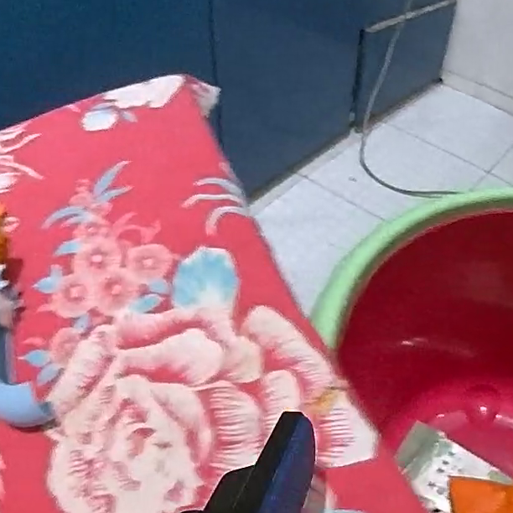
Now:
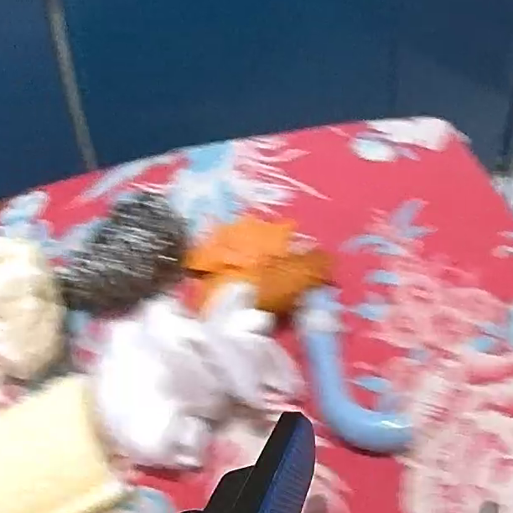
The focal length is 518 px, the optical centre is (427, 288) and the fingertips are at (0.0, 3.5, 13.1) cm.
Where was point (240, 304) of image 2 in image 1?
out of view
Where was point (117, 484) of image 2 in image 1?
out of view
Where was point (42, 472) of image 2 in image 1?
out of view
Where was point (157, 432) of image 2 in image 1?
out of view
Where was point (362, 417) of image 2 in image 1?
out of view
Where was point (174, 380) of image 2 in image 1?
out of view
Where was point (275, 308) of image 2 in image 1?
out of view
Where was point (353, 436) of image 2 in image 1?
[1, 413]
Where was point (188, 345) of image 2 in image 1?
out of view
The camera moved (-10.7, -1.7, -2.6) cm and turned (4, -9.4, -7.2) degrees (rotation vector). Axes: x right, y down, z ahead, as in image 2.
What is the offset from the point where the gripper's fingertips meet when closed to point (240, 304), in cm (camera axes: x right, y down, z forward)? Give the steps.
Same point in image 1: out of view, so can't triangulate
Depth by eye ≈ 18.7 cm
Right of the camera ≈ -7.1 cm
Down from the camera ≈ 0.6 cm
From the fingertips = (right, down, depth) − fingertips = (-7.1, 0.6, 18.7) − (0.0, 3.5, 13.1) = (-7.1, -2.9, 5.6) cm
Would the fingertips close on that exact spot? no
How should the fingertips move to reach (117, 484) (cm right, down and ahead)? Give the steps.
Same point in image 1: out of view, so can't triangulate
Depth by eye ≈ 15.3 cm
Right of the camera ≈ -11.1 cm
Down from the camera ≈ 7.1 cm
From the fingertips = (right, down, depth) − fingertips = (-11.1, 7.1, 15.3) − (0.0, 3.5, 13.1) = (-11.1, 3.6, 2.2) cm
Would the fingertips close on that exact spot? no
